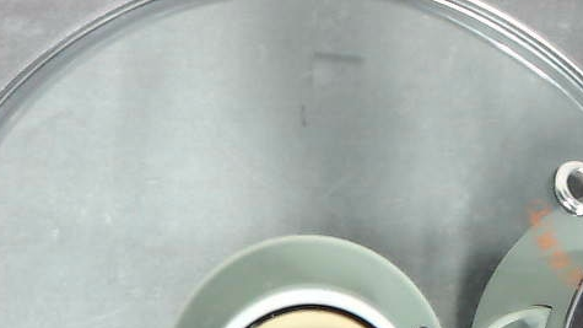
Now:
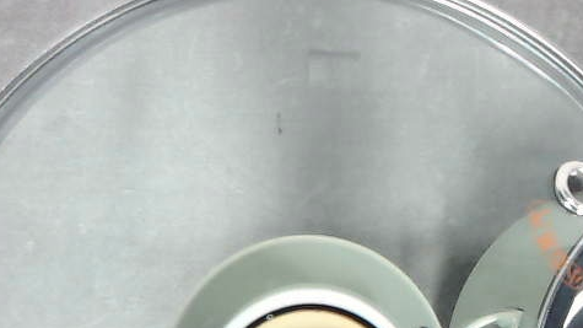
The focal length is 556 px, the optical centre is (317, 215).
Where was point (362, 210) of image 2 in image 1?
[385, 204]
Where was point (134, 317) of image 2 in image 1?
[156, 306]
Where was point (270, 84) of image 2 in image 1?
[294, 76]
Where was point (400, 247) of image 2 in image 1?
[423, 242]
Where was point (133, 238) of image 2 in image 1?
[156, 228]
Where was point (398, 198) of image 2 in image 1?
[421, 192]
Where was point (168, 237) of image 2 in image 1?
[191, 228]
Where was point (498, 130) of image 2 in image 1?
[525, 125]
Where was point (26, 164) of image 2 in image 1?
[53, 153]
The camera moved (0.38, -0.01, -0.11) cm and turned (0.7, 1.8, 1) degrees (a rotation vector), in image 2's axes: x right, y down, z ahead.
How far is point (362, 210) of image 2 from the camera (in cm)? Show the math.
In image 1: (385, 204)
Lens distortion: small
Corrected for the turn = (385, 204) rotated by (-0.7, -1.8, -1) degrees = (367, 210)
Disparity in x = 367 - 362 = 5 px, too small to triangulate
Depth by eye ≈ 42.6 cm
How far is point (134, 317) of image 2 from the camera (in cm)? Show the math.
In image 1: (156, 306)
Lens distortion: small
Corrected for the turn = (156, 306) rotated by (-0.7, -1.8, -1) degrees = (138, 317)
Disparity in x = 138 - 134 = 4 px, too small to triangulate
Depth by eye ≈ 40.3 cm
